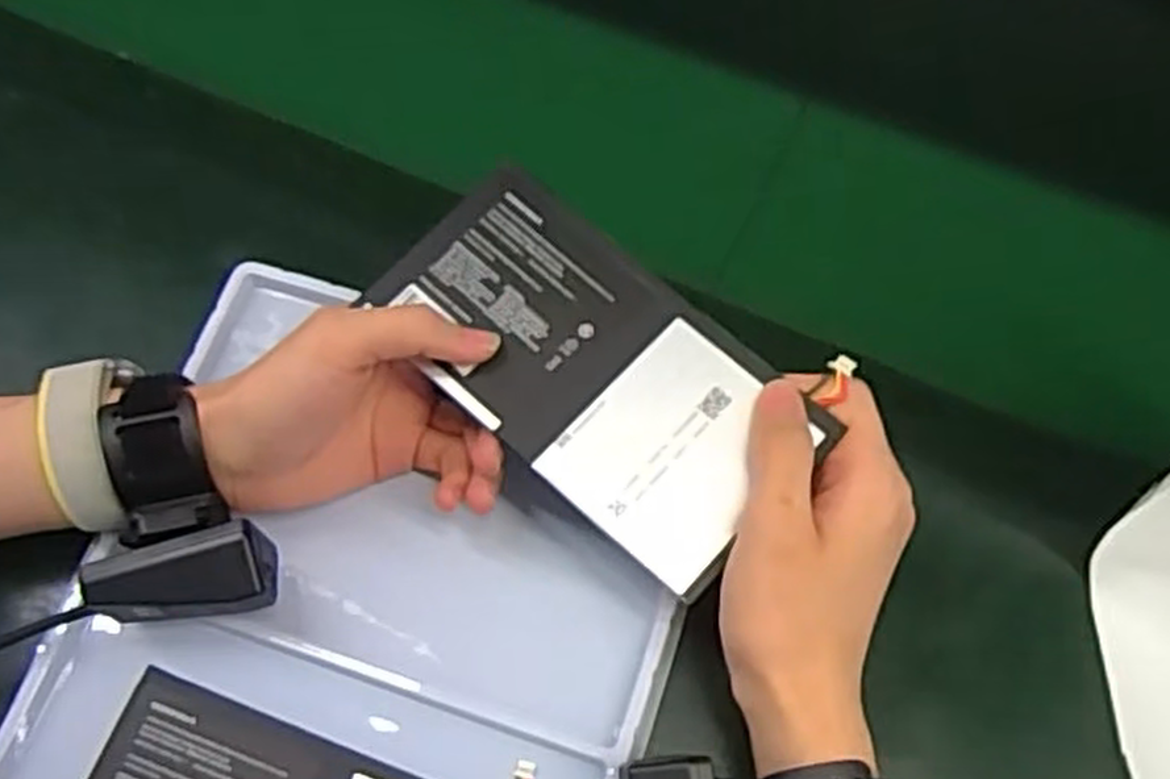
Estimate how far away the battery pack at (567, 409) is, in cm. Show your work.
Edges: (397, 260), (731, 546)
Physical span ≈ 16.8 cm
Span in the image = sqrt((731 - 397)^2 + (546 - 260)^2) = 440 px
Focal length ≈ 1020 px
Distance from the camera = focal length * physical span / span in the image = 1020 * 16.8 / 440 = 38.9 cm
